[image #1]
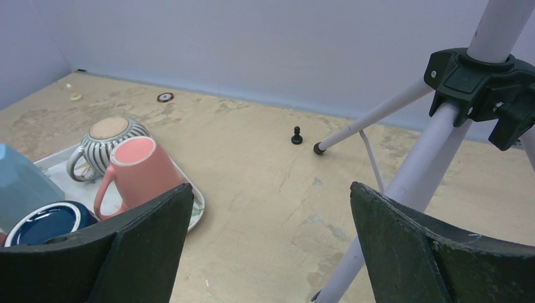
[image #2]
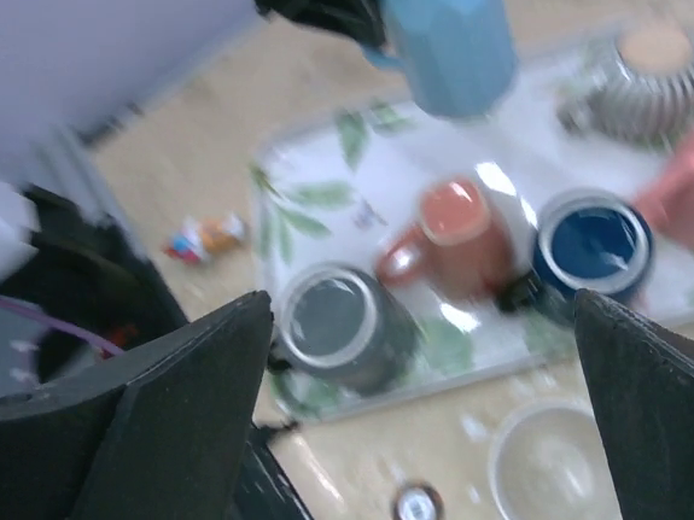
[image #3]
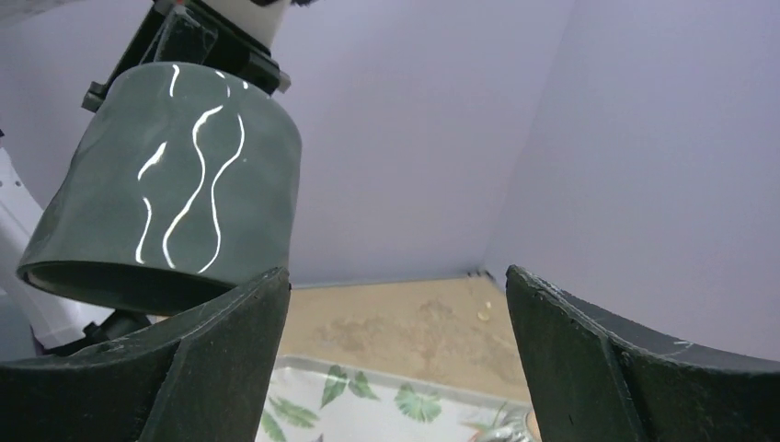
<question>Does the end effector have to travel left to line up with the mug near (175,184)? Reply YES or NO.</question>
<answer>YES</answer>
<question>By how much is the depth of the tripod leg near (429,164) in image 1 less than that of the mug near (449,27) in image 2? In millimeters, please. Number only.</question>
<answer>177</answer>
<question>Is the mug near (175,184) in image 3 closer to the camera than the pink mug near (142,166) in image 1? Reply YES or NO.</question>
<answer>YES</answer>
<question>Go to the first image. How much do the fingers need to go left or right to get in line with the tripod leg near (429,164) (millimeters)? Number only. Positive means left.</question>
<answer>-95</answer>
